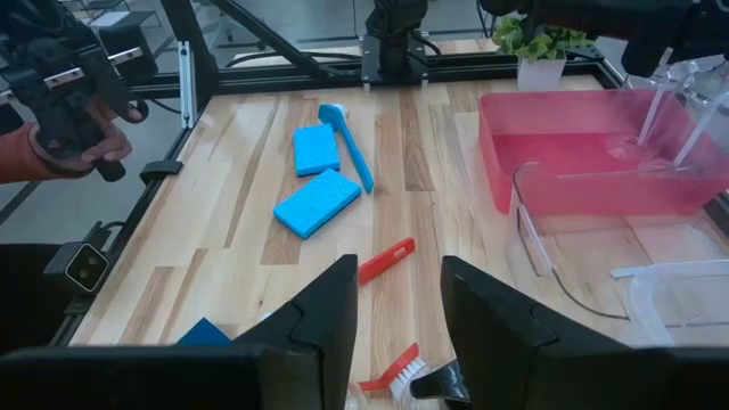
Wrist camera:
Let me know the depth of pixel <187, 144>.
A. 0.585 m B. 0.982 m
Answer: A
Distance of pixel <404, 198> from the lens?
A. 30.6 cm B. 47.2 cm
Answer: B
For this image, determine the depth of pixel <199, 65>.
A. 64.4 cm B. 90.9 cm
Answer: A
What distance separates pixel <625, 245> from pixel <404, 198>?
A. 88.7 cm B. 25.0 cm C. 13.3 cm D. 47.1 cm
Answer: B
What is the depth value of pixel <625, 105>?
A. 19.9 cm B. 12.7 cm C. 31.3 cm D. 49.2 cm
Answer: D
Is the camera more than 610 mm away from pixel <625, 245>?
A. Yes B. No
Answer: B
